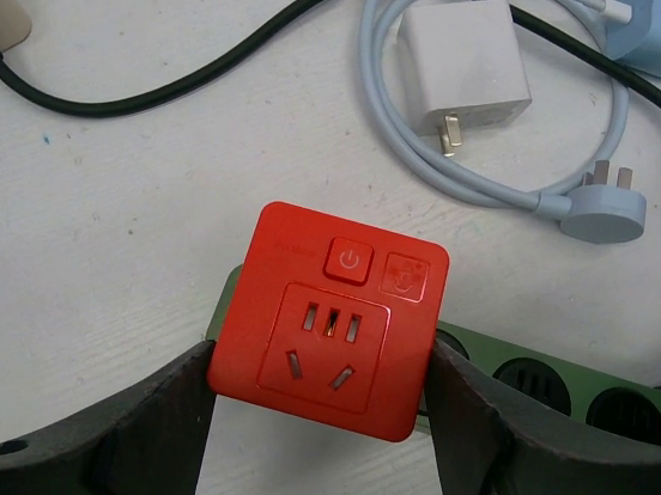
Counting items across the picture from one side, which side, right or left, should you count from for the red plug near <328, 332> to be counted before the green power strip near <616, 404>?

left

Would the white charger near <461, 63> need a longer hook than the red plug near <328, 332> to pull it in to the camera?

yes

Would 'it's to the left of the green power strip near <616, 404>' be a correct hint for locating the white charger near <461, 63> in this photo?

yes

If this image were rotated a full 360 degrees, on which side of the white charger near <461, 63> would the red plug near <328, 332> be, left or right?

left

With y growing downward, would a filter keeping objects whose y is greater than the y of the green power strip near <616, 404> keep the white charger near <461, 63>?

no

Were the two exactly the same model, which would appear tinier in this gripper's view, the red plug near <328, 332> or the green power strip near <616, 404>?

the green power strip

